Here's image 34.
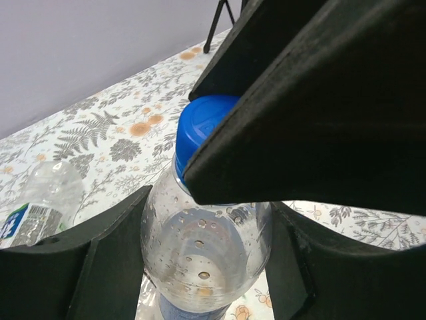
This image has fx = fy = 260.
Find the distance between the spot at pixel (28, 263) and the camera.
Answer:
1.8 inches
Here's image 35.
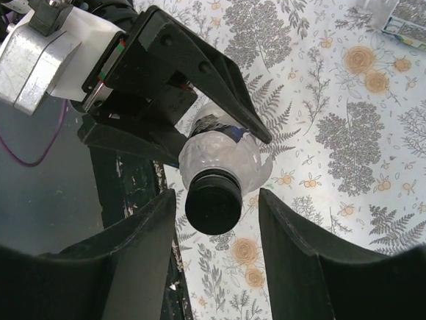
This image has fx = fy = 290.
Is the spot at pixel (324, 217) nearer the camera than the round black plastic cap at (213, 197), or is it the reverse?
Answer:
the round black plastic cap at (213, 197)
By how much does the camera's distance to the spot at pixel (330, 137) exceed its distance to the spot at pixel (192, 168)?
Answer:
9.1 inches
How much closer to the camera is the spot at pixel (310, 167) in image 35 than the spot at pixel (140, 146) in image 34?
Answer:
3.3 inches
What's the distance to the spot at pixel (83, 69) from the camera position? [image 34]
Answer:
23.0 inches
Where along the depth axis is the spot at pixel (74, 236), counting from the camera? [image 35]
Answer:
21.9 inches
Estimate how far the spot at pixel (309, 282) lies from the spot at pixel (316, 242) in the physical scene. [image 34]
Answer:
0.4 inches
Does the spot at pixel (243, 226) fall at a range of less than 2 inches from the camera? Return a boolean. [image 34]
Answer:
false
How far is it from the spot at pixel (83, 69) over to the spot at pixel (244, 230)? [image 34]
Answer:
24.2 inches
